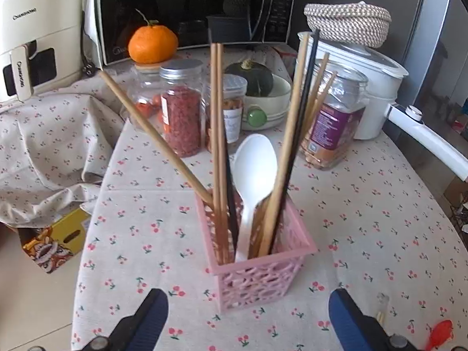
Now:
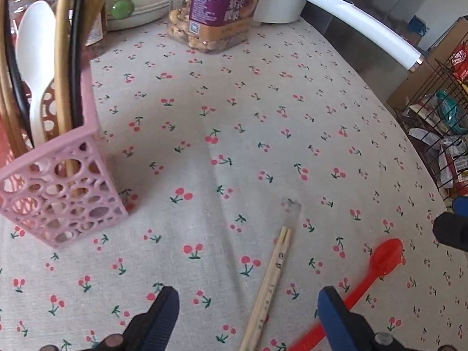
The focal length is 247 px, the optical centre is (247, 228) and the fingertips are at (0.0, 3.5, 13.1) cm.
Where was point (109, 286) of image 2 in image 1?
[264, 344]
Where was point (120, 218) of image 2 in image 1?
[276, 298]
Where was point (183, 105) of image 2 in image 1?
[310, 217]
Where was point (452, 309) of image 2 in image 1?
out of view
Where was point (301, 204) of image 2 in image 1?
[389, 297]
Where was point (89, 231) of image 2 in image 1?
[252, 304]
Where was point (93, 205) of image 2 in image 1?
[270, 288]
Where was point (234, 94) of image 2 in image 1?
[344, 211]
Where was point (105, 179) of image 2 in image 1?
[292, 274]
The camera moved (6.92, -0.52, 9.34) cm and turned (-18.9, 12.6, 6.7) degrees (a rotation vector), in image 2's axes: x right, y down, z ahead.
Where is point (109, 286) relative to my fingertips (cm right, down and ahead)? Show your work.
Same point in image 1: (264, 344)
Lens distortion: too large to triangulate
Depth by eye ≈ 14.9 cm
Right of the camera ≈ -9.6 cm
Down from the camera ≈ 4.1 cm
Offset = (right, down, depth) - fingertips = (-9.6, 4.1, 14.9) - (0.0, 3.5, 13.1) = (-9.6, 0.6, 1.8) cm
Would closing now pinch that exact spot? no
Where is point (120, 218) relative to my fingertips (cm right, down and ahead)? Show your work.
Same point in image 1: (276, 298)
Lens distortion: too large to triangulate
Depth by eye ≈ 16.0 cm
Right of the camera ≈ -9.1 cm
Down from the camera ≈ -0.7 cm
Offset = (right, down, depth) - fingertips = (-9.1, -0.7, 16.0) - (0.0, 3.5, 13.1) = (-9.1, -4.2, 2.9) cm
Would closing now pinch that exact spot? no
